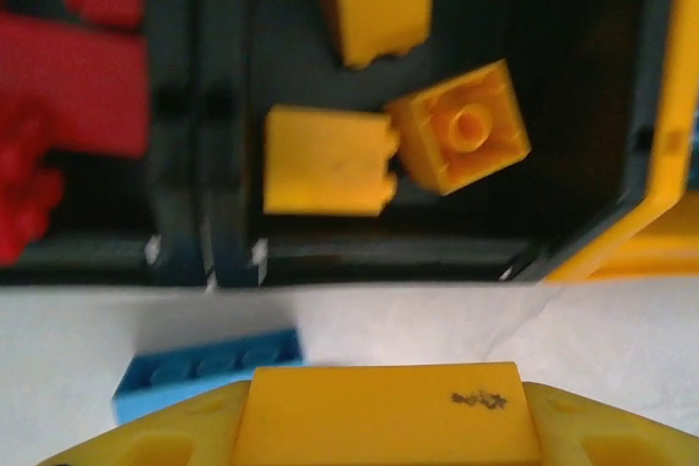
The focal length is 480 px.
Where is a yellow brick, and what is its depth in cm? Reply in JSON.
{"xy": [326, 156], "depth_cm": 15.3}
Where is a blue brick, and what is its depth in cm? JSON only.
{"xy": [159, 381], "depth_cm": 16.3}
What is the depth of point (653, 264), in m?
0.19
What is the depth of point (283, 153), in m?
0.15
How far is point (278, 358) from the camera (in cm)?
18.0
